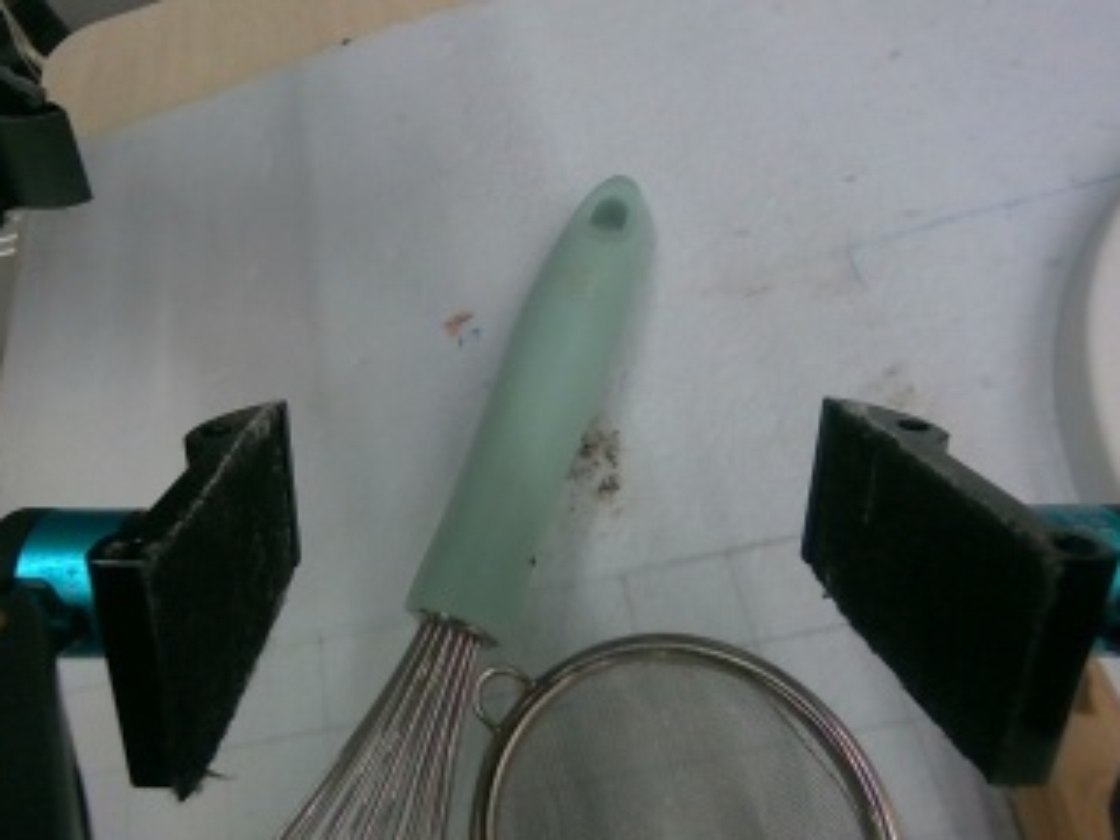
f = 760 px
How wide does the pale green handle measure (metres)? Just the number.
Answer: 0.023
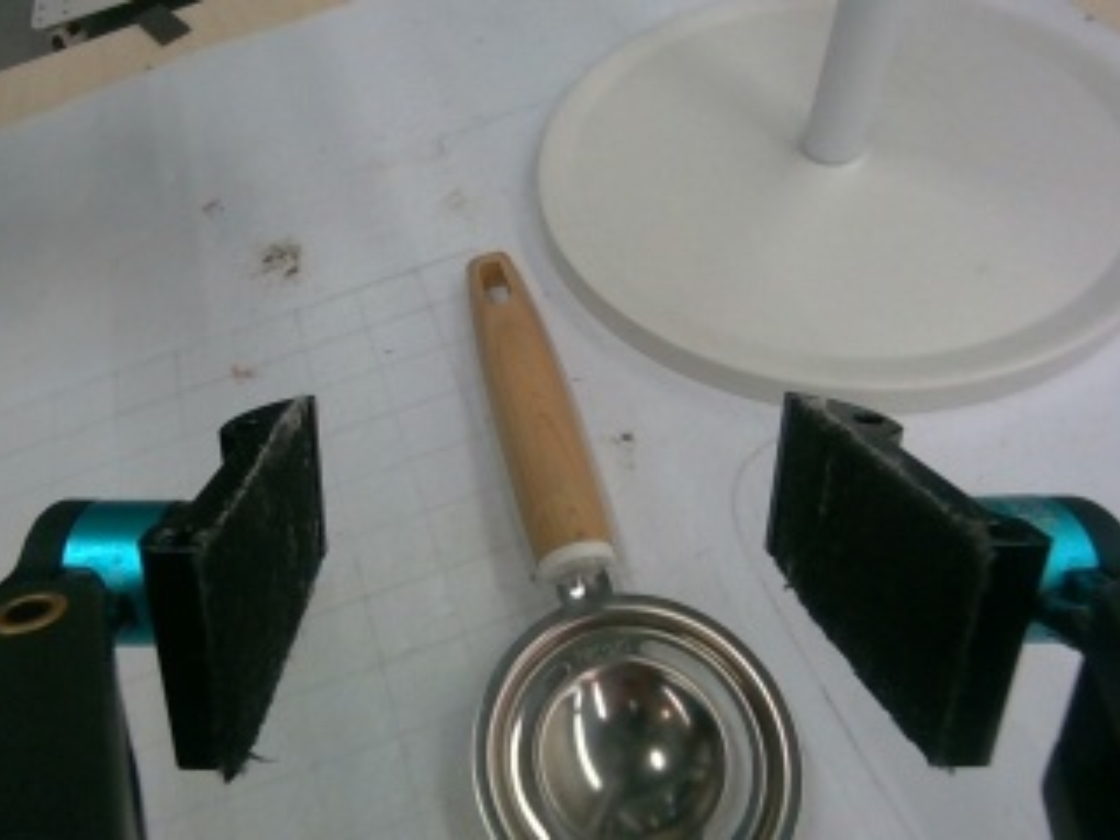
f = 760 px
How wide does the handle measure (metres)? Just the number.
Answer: 0.023
